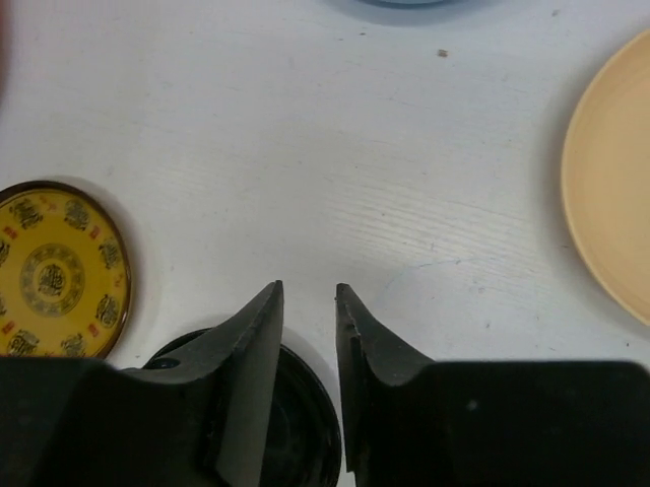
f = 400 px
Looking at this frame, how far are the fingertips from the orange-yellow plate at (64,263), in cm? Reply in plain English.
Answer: Around 24.1 cm, I'd say.
